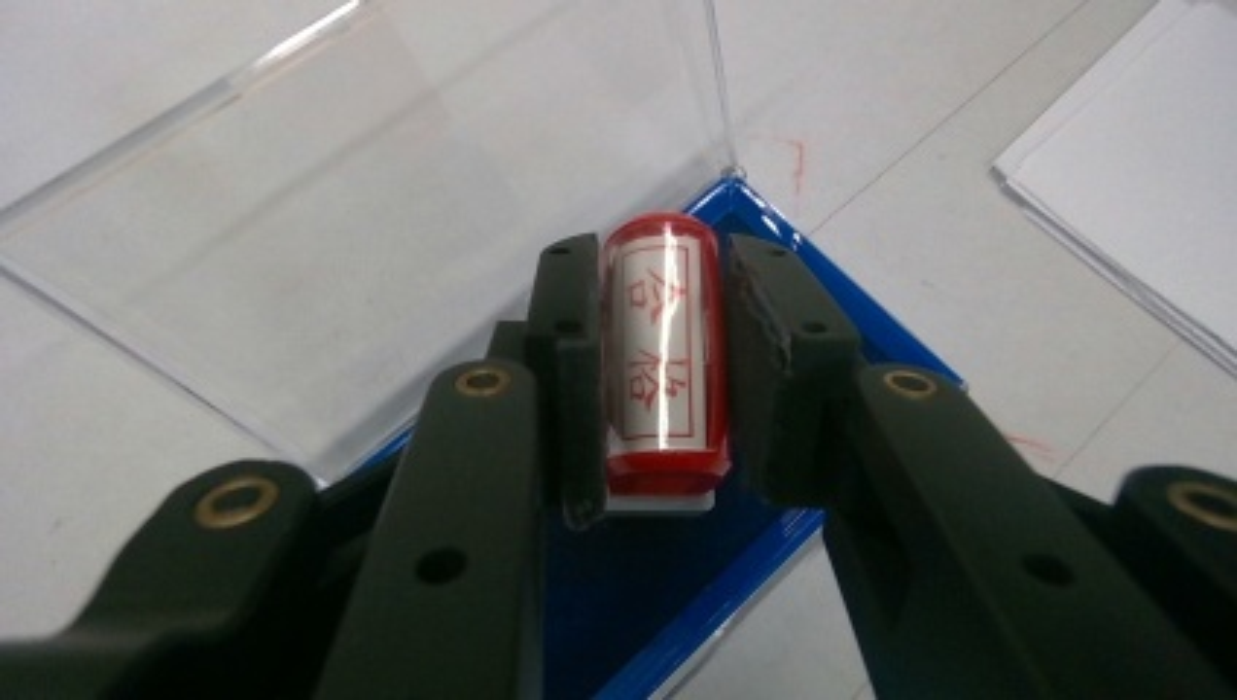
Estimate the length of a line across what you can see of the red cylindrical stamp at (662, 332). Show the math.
Real span ≈ 5.0 cm
Edges: (658, 213), (668, 505)
Span in pixels = √((668 − 658)² + (505 − 213)²) = 292 px
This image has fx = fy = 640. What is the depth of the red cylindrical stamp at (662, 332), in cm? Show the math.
Distance from the camera = focal length × real span ÷ span in pixels = 640 × 5.0 ÷ 292 = 11.0 cm
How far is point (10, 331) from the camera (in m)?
0.182
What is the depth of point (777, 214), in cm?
17.4
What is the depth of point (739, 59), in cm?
21.2
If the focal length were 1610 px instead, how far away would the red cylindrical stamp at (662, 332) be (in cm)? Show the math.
Distance from the camera = focal length × real span ÷ span in pixels = 1610 × 5.0 ÷ 292 = 27.6 cm
